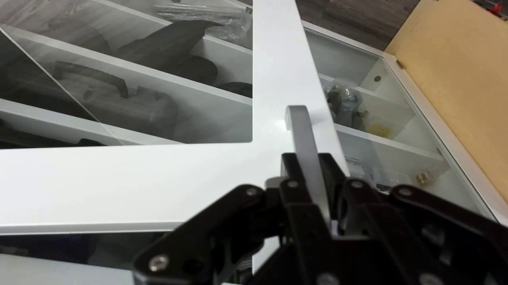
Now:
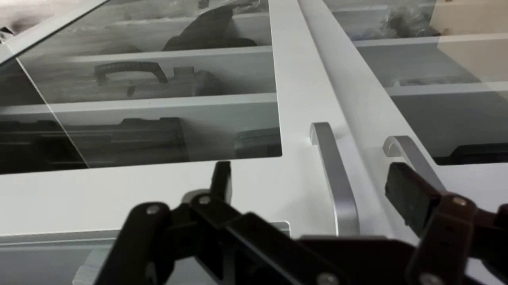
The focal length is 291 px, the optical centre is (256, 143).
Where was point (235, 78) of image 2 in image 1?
[193, 110]
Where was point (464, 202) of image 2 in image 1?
on the gripper
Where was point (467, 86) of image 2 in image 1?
hidden
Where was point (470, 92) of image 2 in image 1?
hidden
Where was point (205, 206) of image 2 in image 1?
on the gripper
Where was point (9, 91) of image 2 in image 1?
out of view
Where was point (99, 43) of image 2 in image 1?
[56, 15]
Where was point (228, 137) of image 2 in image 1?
hidden
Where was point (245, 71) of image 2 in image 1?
[203, 107]
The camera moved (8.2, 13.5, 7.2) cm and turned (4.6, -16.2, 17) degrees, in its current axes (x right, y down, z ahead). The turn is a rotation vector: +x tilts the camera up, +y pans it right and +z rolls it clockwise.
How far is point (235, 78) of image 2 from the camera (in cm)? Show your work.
Same point in image 1: (193, 110)
Lens distortion: small
Without the rotation = (193, 110) rotated by (-4.6, 16.2, -17) degrees = (272, 141)
Disparity in y = 141 - 78 = 63 px
Pixels from centre = 141 - 143 = -2 px
Depth = (focal length · move down - pixels from centre · move ahead) / disparity = (291 · 13.5 - (-2) · 7.2) / 63 = (3928.5 - (-14.4)) / 63 = 3942.9 / 63 = 62.6 cm
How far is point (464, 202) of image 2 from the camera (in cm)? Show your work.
Same point in image 1: it moves with the camera, so can't triangulate
Depth ≈ 11.5 cm
